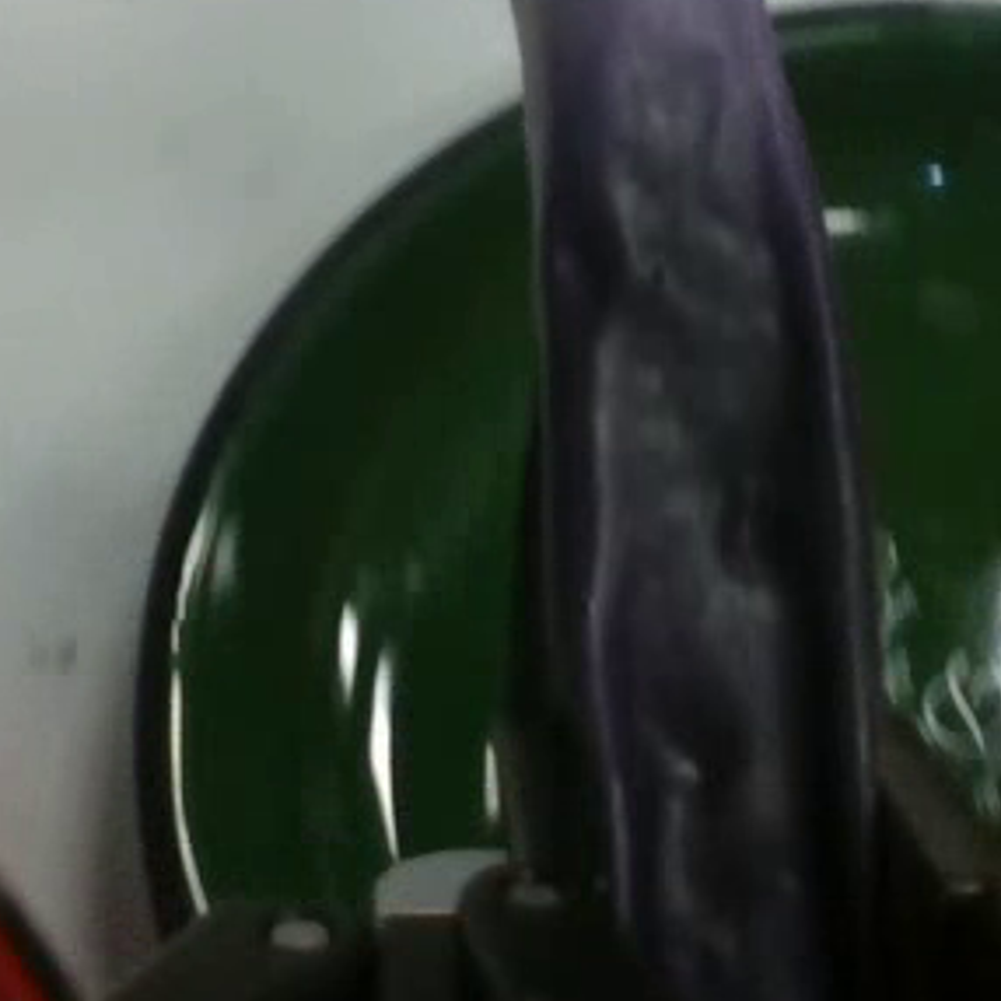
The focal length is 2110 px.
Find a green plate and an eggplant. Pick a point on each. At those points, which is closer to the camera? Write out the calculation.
Green plate: at (320, 628), depth ~ 31.4 cm
Eggplant: at (680, 488), depth ~ 16.4 cm
Depths: 16.4 < 31.4
Closer to the camera: eggplant
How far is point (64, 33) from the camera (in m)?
0.375
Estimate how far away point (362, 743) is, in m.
0.312
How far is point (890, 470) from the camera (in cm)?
32.7
